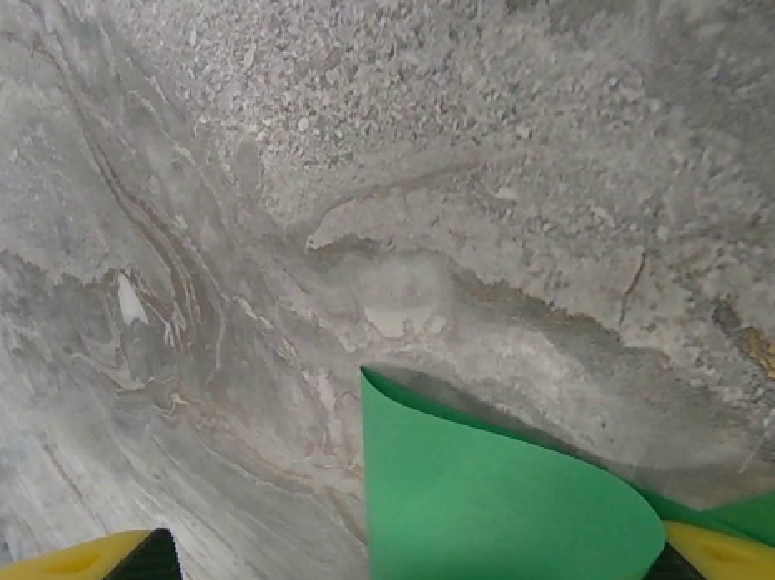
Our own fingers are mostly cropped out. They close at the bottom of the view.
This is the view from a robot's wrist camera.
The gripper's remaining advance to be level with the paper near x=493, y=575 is 2 centimetres.
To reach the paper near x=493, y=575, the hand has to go right.
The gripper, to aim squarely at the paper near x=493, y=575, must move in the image down.
